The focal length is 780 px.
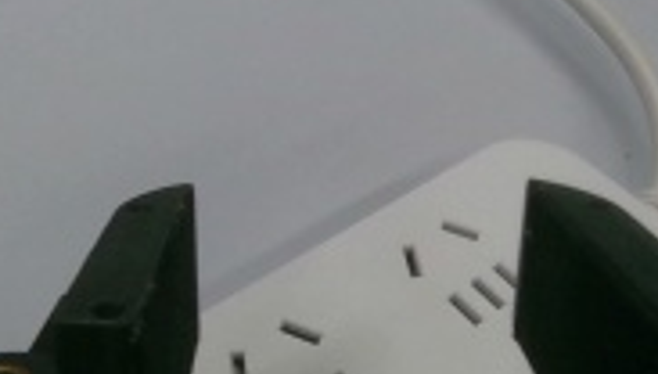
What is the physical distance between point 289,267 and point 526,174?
0.192 ft

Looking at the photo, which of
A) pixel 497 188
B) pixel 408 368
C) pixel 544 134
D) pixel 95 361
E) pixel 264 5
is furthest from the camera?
pixel 264 5

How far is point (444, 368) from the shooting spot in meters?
0.140

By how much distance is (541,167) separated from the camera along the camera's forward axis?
176 millimetres

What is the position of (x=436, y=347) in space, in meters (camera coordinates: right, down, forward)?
(0.019, 0.029, 0.143)

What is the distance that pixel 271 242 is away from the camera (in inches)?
7.60

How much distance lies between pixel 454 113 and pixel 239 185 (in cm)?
6.9

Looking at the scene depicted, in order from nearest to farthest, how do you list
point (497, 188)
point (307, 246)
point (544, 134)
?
1. point (497, 188)
2. point (307, 246)
3. point (544, 134)

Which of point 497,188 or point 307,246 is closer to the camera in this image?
point 497,188

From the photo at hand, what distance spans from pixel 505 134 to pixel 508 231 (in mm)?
69

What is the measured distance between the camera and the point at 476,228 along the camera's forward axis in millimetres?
162

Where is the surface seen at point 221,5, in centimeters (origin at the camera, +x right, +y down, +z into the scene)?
(-3.5, -5.9, 25.3)

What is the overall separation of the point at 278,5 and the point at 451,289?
0.137 meters

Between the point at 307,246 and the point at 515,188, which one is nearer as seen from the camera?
the point at 515,188

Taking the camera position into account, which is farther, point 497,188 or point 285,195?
point 285,195

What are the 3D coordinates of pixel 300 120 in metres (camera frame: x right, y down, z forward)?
(-0.009, -0.019, 0.222)

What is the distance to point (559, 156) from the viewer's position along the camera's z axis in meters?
0.179

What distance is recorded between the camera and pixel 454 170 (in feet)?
0.565

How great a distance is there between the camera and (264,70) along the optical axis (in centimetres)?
23.5

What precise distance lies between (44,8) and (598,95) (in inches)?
6.85

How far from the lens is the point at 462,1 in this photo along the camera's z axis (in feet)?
0.880

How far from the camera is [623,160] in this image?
225 mm
